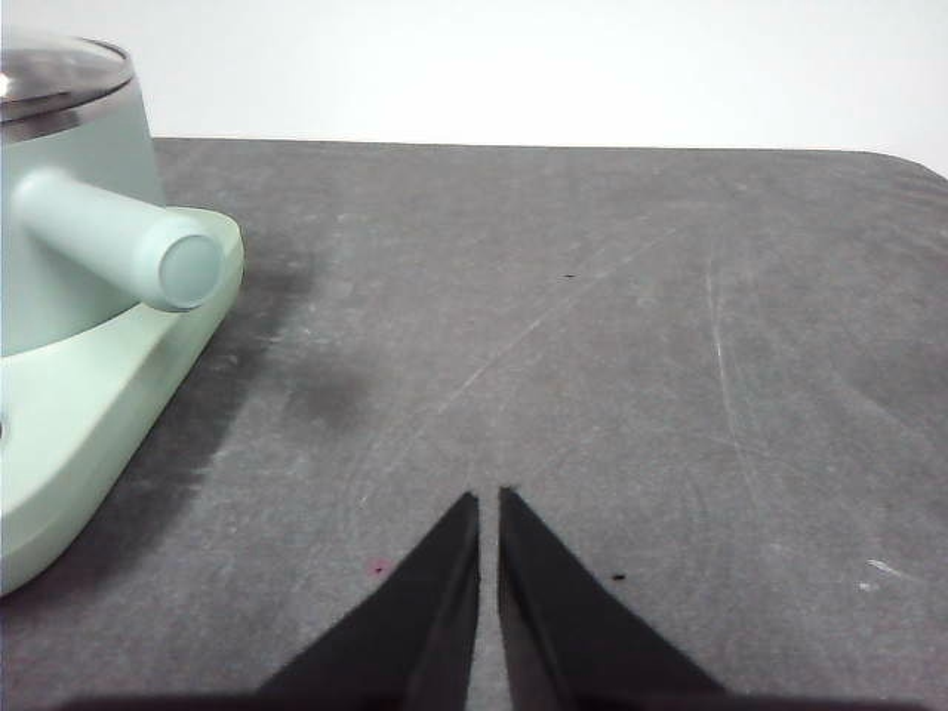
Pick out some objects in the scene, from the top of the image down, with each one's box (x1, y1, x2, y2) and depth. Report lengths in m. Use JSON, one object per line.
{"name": "mint green electric pot", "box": [0, 28, 243, 594], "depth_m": 0.279}
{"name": "mint green base", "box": [0, 209, 243, 594], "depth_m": 0.237}

